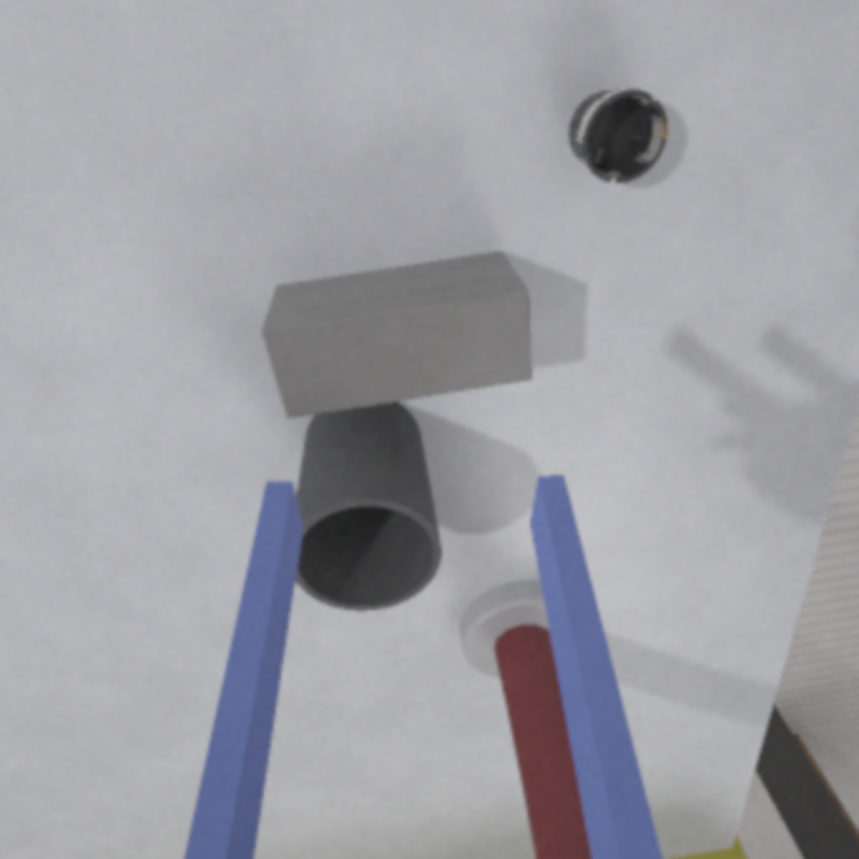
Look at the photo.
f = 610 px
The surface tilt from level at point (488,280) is 90°.
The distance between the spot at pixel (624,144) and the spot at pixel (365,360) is 16 centimeters.
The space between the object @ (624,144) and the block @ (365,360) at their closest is 5 centimeters.
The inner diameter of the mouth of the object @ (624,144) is 3 centimeters.
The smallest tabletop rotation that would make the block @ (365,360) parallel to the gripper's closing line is 7°.
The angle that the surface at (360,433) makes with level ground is 89°.
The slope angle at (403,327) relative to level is 1°.
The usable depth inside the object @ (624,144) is 3 centimeters.
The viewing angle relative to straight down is 34°.
